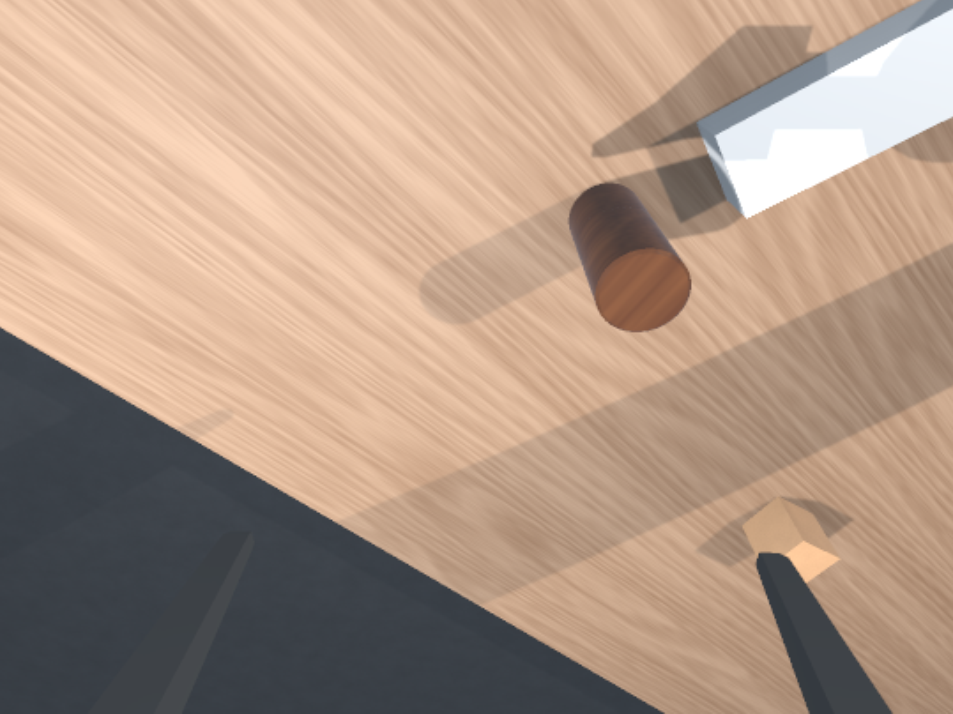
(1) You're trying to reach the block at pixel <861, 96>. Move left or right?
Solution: right
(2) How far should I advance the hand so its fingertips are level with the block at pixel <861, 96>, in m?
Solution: 0.157 m
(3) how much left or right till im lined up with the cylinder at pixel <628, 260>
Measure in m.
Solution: 0.040 m right
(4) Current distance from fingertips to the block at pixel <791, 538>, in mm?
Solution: 301 mm
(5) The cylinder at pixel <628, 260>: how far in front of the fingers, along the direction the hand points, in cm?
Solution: 10.2 cm
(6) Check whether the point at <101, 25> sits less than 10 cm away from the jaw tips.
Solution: no
